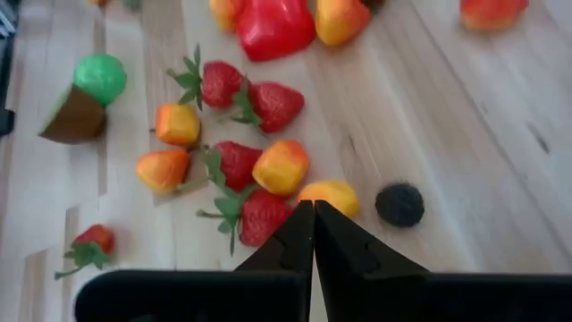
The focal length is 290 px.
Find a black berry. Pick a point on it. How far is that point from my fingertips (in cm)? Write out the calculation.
Where the fingertips would meet: pixel (314, 211), depth: about 10.9 cm
Black berry: pixel (399, 205), depth: about 13.4 cm
Ahead = object depth - fingertip depth = 13.4 - 10.9 = 2.5 cm
Right of the fingertips: about 4.2 cm
Down from the fingertips: about 0.2 cm
Straight-line distance = sqrt(ahead^2 + right^2 + down^2) = sqrt(2.5^2 + 4.2^2 + 0.2^2) = 4.9 cm
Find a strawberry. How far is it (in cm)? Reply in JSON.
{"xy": [261, 217], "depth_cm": 15.0}
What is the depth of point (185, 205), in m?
0.198
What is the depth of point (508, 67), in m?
0.153
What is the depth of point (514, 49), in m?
0.154
